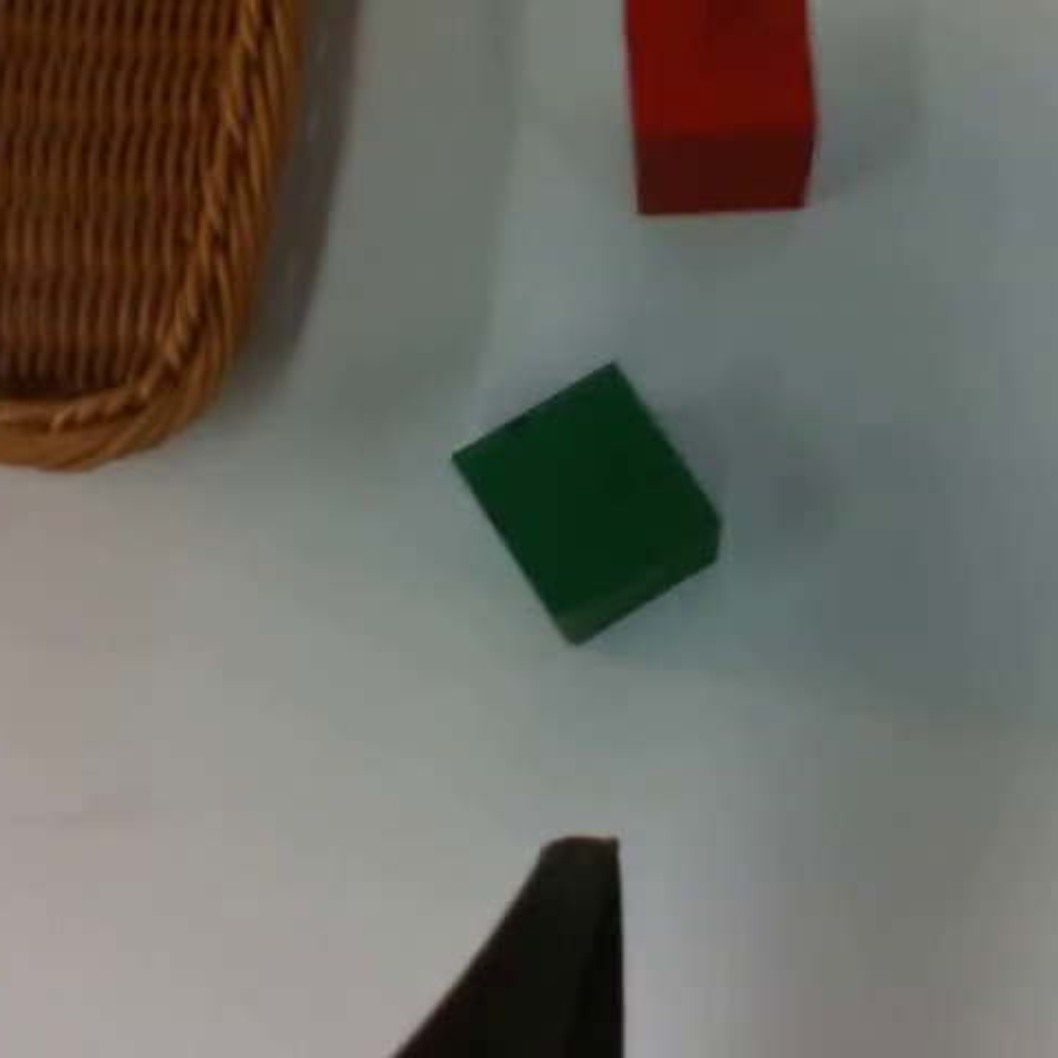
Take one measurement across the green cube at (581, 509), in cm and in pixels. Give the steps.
Actual size ≈ 4.8 cm
Opposite edges: (512, 554), (676, 450)
Size in pixels = √((676 - 512)² + (554 - 450)²) = 194 px
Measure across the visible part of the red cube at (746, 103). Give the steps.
Actual size ≈ 4.8 cm
Opposite edges: (632, 108), (815, 101)
Size in pixels = √((815 - 632)² + (108 - 101)²) = 183 px
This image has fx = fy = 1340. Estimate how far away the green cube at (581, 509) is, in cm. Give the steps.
Depth = focal length × actual size / size in pixels = 1340 × 4.8 / 194 = 33.2 cm
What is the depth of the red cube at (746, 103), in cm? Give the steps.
Depth = focal length × actual size / size in pixels = 1340 × 4.8 / 183 = 35.1 cm
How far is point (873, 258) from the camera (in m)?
0.396
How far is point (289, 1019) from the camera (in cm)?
34.7
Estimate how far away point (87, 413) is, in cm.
31.2
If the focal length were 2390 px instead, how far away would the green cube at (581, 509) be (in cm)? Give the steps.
Depth = focal length × actual size / size in pixels = 2390 × 4.8 / 194 = 59.1 cm
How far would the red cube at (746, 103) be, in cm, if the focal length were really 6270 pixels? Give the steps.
Depth = focal length × actual size / size in pixels = 6270 × 4.8 / 183 = 164.5 cm
